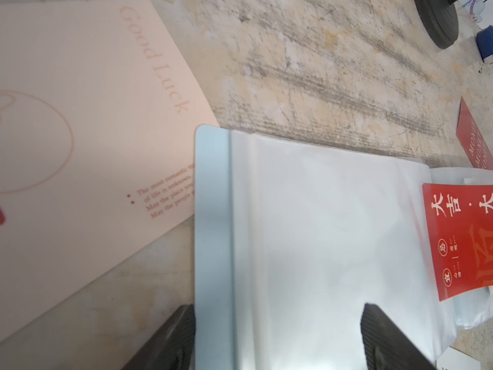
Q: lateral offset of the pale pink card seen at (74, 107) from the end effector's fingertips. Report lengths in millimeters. 76 millimeters to the left
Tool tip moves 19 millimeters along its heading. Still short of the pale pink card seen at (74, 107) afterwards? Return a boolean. True
